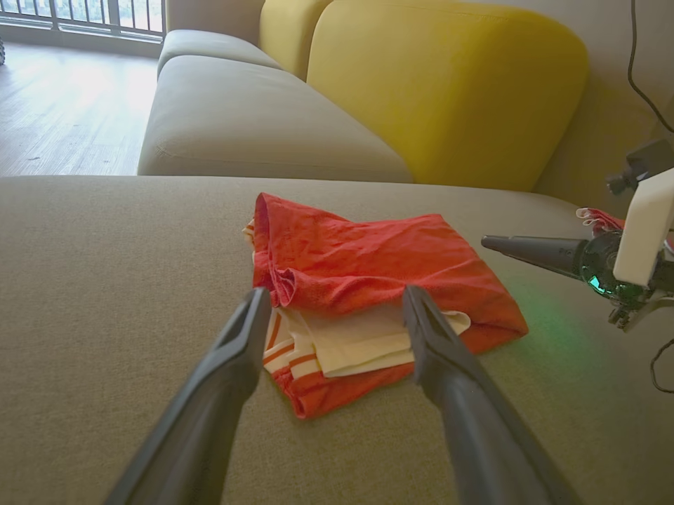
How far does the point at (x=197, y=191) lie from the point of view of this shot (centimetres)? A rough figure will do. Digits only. 40
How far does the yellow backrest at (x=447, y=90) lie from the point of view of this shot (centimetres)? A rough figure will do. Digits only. 74
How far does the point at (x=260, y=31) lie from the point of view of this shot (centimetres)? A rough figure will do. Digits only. 243
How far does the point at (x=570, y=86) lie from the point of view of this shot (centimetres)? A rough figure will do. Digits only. 73
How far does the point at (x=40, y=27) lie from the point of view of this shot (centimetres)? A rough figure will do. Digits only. 276
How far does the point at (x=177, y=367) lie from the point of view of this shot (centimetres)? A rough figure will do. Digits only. 21
